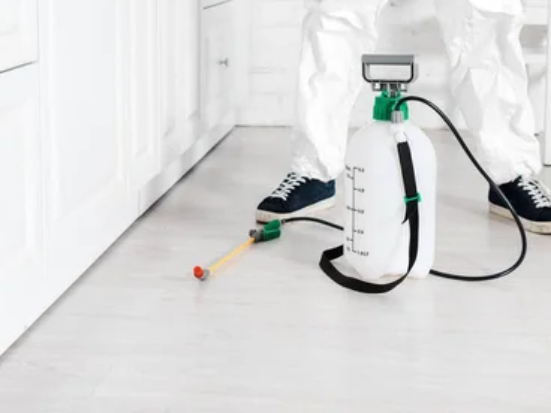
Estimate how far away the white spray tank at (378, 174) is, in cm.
174.5
